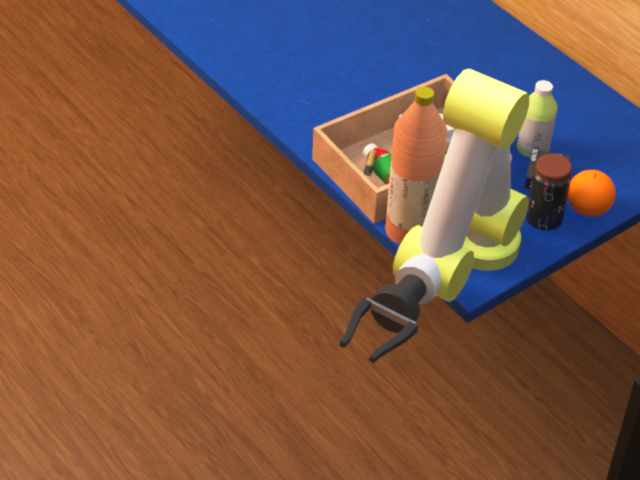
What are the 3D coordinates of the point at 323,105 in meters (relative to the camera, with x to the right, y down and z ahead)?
(0.007, -0.258, 2.818)

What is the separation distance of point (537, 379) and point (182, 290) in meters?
0.827

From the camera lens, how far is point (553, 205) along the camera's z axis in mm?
2543

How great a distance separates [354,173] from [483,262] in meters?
0.280

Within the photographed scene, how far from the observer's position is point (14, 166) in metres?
3.636

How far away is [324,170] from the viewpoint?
268.5 cm

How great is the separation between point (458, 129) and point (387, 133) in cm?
50.7

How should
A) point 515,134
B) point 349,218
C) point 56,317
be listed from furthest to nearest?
1. point 349,218
2. point 56,317
3. point 515,134

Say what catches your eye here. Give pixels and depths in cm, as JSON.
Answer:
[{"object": "bottle", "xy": [538, 121], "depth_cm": 266.7}]

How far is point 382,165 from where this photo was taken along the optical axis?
8.660 feet

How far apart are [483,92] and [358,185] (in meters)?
0.432

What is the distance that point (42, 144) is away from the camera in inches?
145.53

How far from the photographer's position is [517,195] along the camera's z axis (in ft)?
8.073

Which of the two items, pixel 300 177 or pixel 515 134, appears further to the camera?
pixel 300 177

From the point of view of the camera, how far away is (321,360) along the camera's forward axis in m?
3.226

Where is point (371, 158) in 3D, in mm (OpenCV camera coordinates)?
(92, -146, 2635)

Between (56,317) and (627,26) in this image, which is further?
(56,317)

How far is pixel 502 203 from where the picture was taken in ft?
7.971
